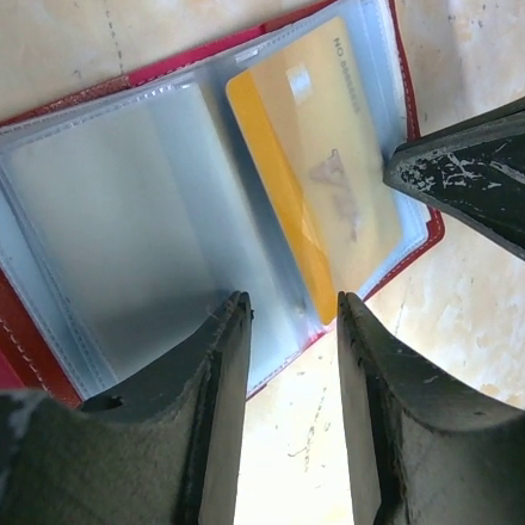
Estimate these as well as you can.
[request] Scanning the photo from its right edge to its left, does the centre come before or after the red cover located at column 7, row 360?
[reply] before
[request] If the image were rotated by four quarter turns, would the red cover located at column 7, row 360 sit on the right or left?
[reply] left
